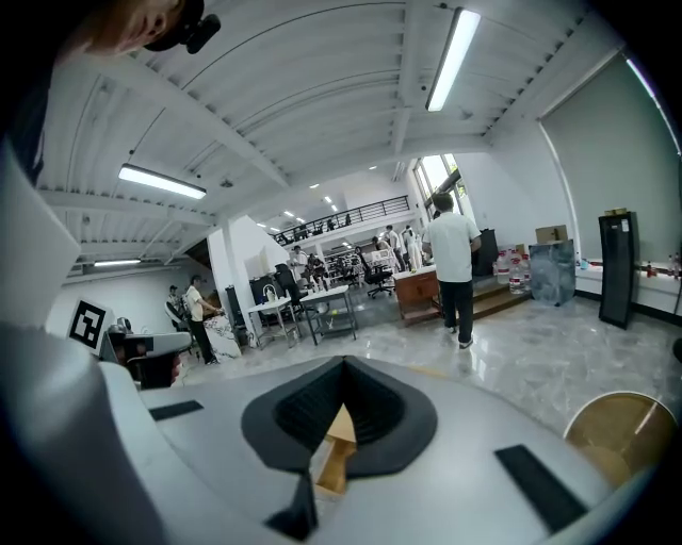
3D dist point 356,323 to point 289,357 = 125 centimeters
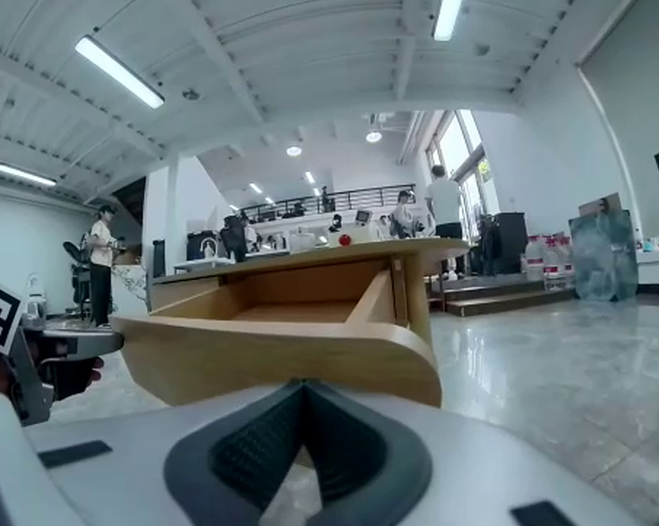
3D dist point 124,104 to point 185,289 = 349 centimeters
